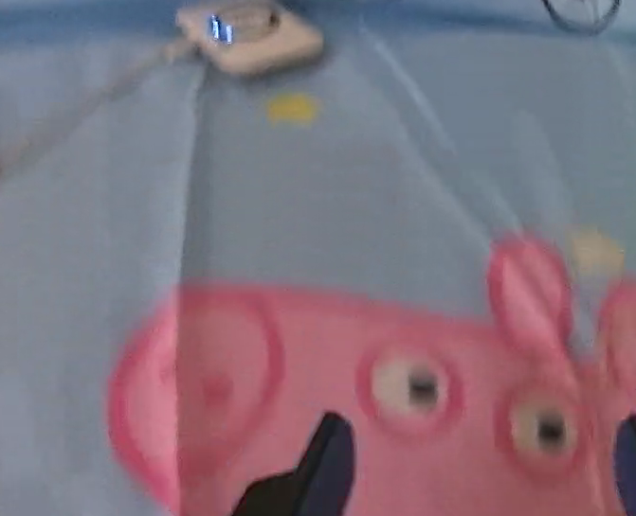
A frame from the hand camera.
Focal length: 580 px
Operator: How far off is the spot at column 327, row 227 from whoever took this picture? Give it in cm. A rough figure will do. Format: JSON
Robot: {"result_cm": 23}
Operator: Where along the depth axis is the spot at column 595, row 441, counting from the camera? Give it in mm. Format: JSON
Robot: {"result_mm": 166}
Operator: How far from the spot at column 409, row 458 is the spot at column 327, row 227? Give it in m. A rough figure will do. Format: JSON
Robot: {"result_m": 0.10}
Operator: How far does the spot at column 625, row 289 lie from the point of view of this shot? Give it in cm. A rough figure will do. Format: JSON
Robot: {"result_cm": 21}
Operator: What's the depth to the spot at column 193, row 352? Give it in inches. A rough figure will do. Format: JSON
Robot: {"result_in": 8}
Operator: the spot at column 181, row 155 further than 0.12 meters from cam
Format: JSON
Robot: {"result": true}
